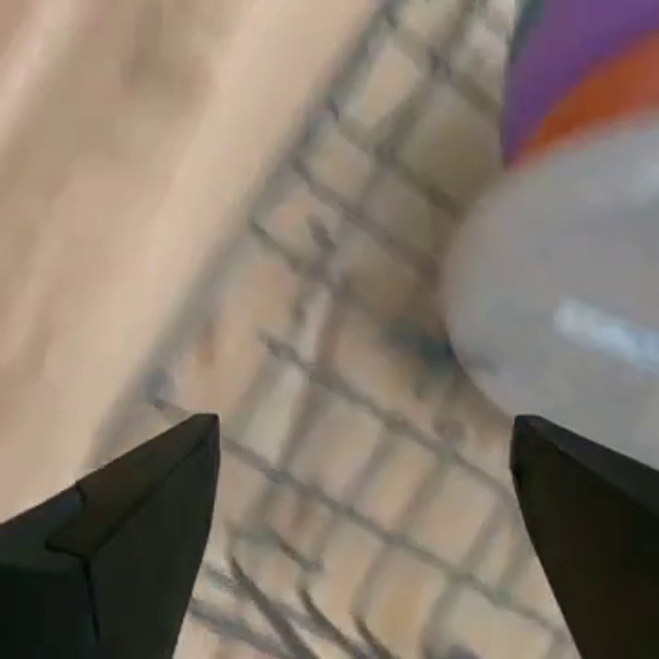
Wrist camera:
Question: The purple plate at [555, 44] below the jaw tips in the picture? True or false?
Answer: false

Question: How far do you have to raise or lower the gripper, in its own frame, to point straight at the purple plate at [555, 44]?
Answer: up: 7.7 centimeters

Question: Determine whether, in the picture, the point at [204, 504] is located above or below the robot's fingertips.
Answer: below

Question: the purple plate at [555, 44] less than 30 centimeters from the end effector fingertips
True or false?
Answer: true

